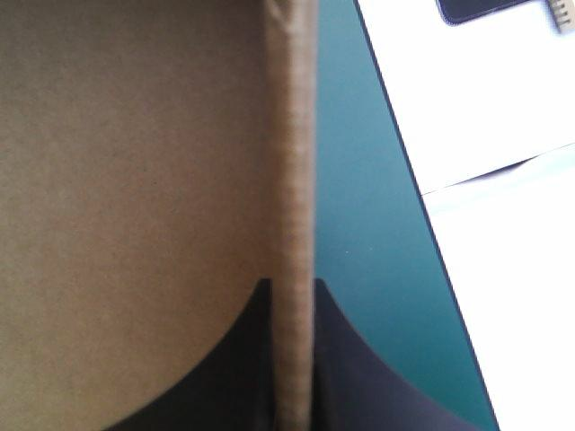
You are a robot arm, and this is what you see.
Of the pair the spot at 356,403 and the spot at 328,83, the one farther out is the spot at 328,83.
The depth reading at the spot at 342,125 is 0.235 m.
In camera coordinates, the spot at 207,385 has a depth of 0.071 m.
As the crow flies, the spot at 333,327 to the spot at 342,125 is 0.158 m.
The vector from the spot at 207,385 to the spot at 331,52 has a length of 0.197 m.
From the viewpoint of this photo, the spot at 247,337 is 0.088 m away.
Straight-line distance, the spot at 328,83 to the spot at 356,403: 0.191 m.
